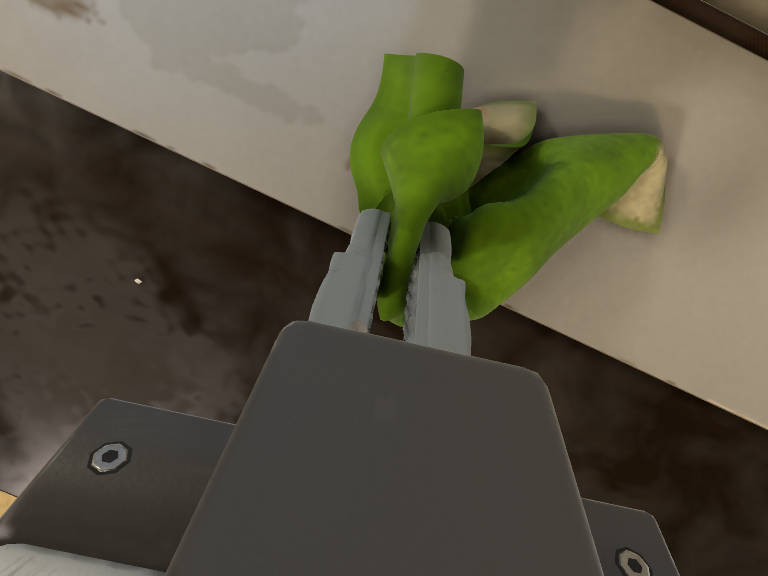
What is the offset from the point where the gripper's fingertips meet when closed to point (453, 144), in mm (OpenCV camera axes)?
(14, -23, -35)

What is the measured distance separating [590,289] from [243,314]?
0.179 meters

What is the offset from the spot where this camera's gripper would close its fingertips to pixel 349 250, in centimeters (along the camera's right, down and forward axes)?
(-1.7, 0.8, -3.4)

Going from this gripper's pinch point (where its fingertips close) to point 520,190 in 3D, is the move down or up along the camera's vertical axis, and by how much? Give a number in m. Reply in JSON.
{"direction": "up", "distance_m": 0.024}

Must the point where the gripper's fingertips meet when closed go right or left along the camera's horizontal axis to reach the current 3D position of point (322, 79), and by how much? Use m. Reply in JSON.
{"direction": "left", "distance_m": 0.035}

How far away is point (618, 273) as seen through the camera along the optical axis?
222mm

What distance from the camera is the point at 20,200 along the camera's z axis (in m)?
0.231

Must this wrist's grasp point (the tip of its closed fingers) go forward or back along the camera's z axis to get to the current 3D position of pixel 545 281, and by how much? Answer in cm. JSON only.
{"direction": "forward", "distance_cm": 5.6}

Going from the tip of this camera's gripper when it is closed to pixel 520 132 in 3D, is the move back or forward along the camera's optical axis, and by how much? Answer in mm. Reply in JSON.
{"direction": "forward", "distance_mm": 26}

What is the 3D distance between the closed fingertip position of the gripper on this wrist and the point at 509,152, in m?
0.064

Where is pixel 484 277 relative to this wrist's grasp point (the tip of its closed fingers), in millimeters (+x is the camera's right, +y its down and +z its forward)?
(32, 15, 3)

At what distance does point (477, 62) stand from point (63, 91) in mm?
196

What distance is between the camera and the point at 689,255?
0.220 m

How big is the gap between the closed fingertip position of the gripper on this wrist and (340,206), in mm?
63

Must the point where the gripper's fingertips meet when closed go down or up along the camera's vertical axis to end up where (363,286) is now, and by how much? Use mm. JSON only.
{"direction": "down", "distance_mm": 19}

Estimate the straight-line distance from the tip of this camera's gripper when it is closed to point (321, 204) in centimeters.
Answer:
6.8

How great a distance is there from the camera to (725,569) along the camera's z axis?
257 millimetres

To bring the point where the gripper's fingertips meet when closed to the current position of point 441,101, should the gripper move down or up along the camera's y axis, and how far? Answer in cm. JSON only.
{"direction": "up", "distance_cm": 3.7}

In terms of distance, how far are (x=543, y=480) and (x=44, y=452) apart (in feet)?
1.011

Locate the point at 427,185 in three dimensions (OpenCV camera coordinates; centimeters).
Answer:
(1.3, -3.0, 13.2)
